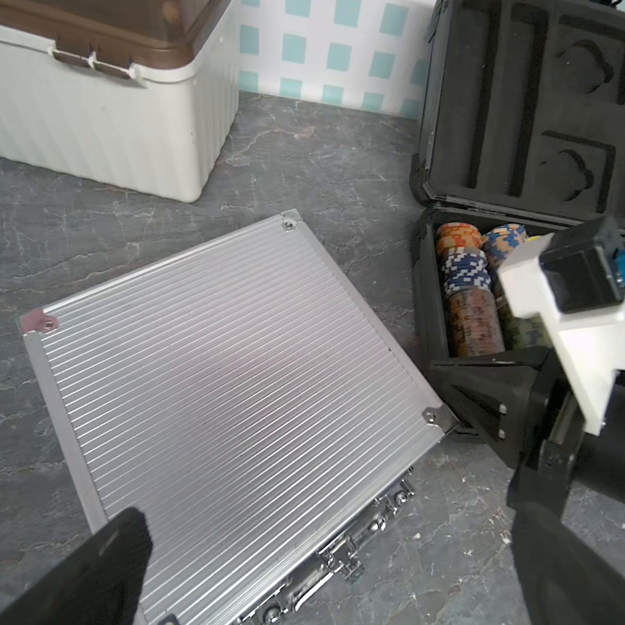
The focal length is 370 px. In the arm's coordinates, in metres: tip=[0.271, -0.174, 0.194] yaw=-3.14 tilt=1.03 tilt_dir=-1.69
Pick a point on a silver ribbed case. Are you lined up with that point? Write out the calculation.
Silver ribbed case: pixel (237, 397)
Spot straight below the gripper: (286, 546)
Error right in the picture ≈ -0.034 m
Error up in the picture ≈ 0.075 m
Picture right, in the arm's axes = (cos(yaw), sin(yaw)) = (cos(-3.14), sin(-3.14)) = (-1.000, -0.002)
Picture up, in the arm's axes = (-sin(yaw), cos(yaw)) = (0.002, -1.000)
Move = error right · picture right + error up · picture up = -0.034 · (-1.000, -0.002) + 0.075 · (0.002, -1.000) = (0.034, -0.075) m
Target = tip + move = (0.271, -0.174) + (0.034, -0.075) = (0.305, -0.249) m
Distance to move = √(0.034² + (-0.075)²) = 0.082 m
Lined up (within 0.02 m)? 0.082 ≥ 0.02, so no
